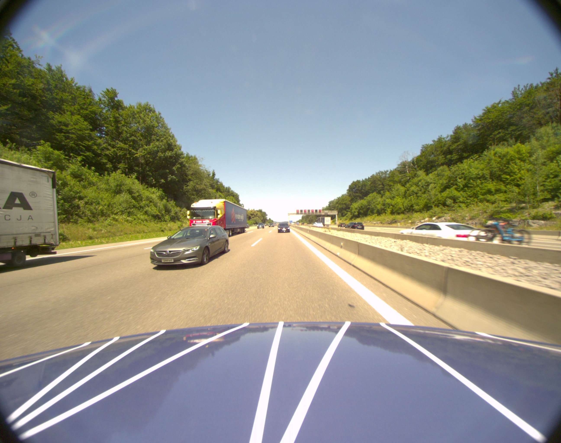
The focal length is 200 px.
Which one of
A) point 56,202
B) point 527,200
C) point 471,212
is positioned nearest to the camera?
point 56,202

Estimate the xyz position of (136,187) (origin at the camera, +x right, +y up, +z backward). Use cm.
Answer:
(-2324, 573, -3143)

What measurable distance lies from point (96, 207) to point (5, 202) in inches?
807

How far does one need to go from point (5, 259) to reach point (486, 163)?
57.5m

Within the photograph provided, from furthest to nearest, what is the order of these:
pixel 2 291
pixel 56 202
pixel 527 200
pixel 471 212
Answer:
pixel 471 212, pixel 527 200, pixel 56 202, pixel 2 291

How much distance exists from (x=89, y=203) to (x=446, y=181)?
60668 mm

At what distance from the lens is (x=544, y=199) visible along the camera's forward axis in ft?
84.4

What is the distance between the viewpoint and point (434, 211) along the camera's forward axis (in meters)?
40.1

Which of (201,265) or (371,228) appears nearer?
(201,265)

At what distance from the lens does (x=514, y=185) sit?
100ft

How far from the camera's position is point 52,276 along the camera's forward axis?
6.83 m

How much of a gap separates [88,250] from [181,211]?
103 ft

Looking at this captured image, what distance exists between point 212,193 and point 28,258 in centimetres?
5650

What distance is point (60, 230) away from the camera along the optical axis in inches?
349

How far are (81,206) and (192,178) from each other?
37.9 metres

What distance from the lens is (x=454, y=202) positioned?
38.5 m

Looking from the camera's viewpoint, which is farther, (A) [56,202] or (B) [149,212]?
(B) [149,212]

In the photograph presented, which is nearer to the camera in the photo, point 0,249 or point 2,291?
point 2,291

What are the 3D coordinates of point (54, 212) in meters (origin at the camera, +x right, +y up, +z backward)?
(-9.94, 0.49, -8.60)

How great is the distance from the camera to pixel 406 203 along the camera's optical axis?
52580 millimetres

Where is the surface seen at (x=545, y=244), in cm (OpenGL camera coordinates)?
(727, -57, -543)

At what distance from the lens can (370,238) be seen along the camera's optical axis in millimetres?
10670

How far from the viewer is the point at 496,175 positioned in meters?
33.4
